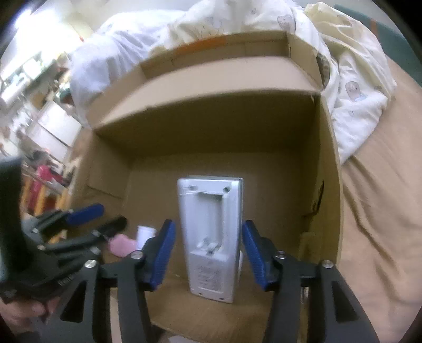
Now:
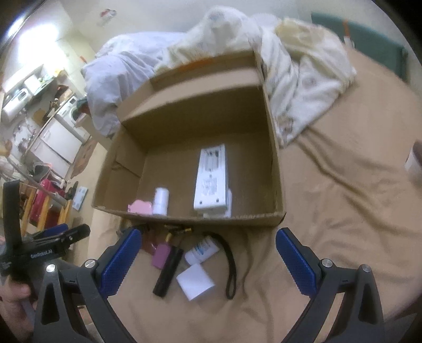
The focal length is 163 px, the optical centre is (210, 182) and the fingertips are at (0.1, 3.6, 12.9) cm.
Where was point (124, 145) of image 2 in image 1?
[99, 161]
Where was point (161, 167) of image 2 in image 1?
[148, 190]
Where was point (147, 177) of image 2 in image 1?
[132, 201]
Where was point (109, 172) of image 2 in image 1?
[81, 203]
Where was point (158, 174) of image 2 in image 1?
[146, 200]
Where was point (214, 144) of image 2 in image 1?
[224, 168]
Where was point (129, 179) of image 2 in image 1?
[108, 204]
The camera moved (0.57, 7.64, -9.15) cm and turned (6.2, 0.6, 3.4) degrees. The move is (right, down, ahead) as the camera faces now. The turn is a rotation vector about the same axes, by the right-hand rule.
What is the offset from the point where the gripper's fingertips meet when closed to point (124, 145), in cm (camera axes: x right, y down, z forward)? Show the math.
Match in image 1: (99, 161)
Lens distortion: too large to triangulate
Estimated depth ~ 29.5 cm
Right of the camera ~ -17.6 cm
Down from the camera ~ -7.7 cm
Offset = (right, down, depth) - fingertips = (-17.6, -7.7, 29.5) - (0.1, 3.6, 12.9) = (-17.7, -11.3, 16.6) cm
Between the fingers? no
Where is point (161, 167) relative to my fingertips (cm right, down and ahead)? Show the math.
Match in image 1: (148, 190)
Lens distortion: small
With the camera's turn undone = (148, 190) rotated by (-6.2, -0.6, -3.4) degrees = (146, 212)
Parallax in y = 212 - 167 = 45 px
Pixels from centre = 212 - 182 = 30 px
Depth = (focal length * move down - pixels from centre * move ahead) / parallax = (163 * 7.64 - 30 * (-9.15)) / 45 = (1245.32 - (-274.5)) / 45 = 1519.82 / 45 = 33.8 cm
Right of the camera ~ -10.6 cm
Down from the camera ~ -3.4 cm
Offset = (right, down, depth) - fingertips = (-10.6, -3.4, 33.8) - (0.1, 3.6, 12.9) = (-10.7, -7.0, 20.9) cm
Between the fingers? no
